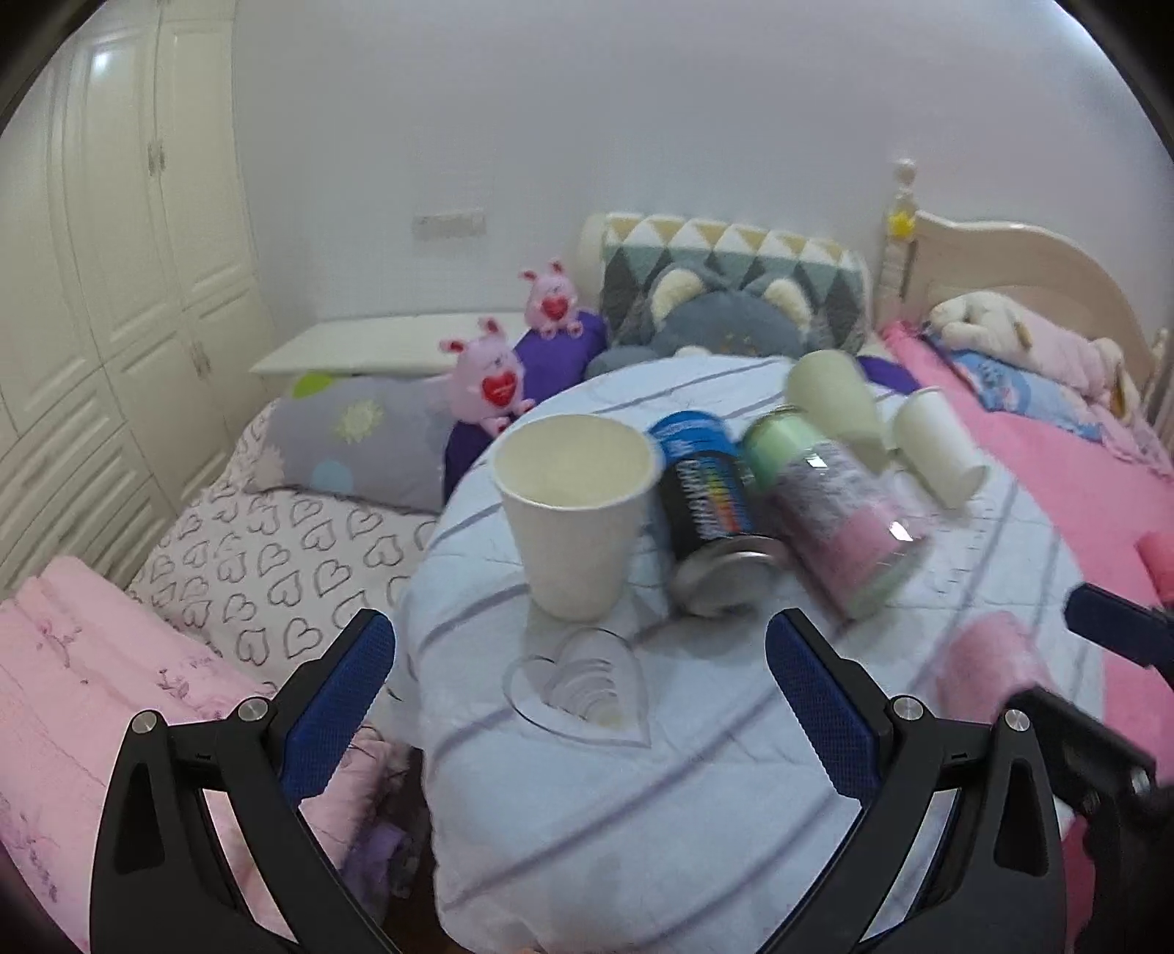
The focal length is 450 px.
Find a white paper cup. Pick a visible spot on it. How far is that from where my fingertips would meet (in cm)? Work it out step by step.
Where the fingertips would meet: at (576, 600), depth ~ 13.1 cm
White paper cup: at (572, 478), depth ~ 22.3 cm
Ahead = object depth - fingertip depth = 22.3 - 13.1 = 9.2 cm
Right of the fingertips ~ -0.2 cm
Down from the fingertips ~ -3.6 cm
Total distance = sqrt(ahead**2 + right**2 + down**2) = sqrt(9.2**2 + (-0.2)**2 + (-3.6)**2) = 9.9 cm
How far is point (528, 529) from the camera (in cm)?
18.8
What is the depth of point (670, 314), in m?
0.92
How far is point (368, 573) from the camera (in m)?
0.79
